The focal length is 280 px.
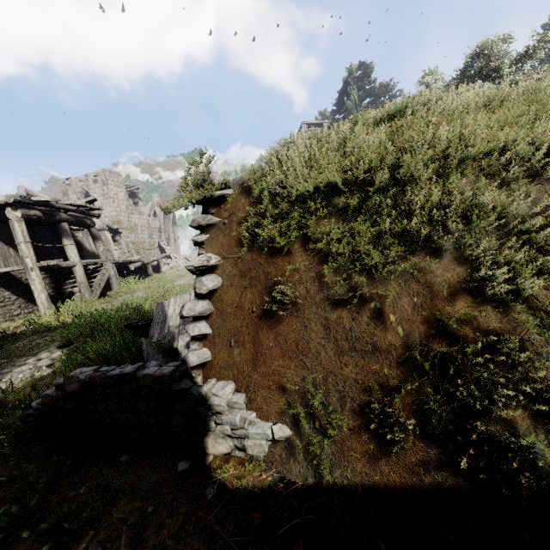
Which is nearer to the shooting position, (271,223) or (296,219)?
(296,219)

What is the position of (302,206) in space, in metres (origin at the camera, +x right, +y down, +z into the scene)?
(0.29, -0.71, 2.86)

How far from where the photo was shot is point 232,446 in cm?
284

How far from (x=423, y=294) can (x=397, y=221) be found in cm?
67

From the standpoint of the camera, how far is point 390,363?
2287 mm

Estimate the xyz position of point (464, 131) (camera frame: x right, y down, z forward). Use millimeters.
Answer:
(1670, -1261, 2424)

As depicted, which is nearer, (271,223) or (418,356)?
(418,356)

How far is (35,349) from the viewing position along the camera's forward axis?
7035mm

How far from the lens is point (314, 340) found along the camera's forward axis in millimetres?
2621

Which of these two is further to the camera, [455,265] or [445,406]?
[455,265]

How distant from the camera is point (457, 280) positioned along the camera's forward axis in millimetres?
2176

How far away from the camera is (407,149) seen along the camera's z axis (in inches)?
103

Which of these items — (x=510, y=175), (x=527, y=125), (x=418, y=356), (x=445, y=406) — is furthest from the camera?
(x=527, y=125)

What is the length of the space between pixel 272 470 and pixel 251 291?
172 cm

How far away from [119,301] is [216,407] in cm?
1097

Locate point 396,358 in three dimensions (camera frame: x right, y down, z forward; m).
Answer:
(1.01, 0.69, 2.27)

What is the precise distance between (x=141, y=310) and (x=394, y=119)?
847 centimetres

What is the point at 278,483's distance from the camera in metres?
2.46

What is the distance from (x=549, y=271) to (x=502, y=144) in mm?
1123

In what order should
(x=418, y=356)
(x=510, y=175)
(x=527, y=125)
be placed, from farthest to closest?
1. (x=527, y=125)
2. (x=510, y=175)
3. (x=418, y=356)

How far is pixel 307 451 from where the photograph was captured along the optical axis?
2.45 metres

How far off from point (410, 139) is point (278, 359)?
2.48 metres

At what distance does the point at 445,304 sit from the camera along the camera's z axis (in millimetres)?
2189
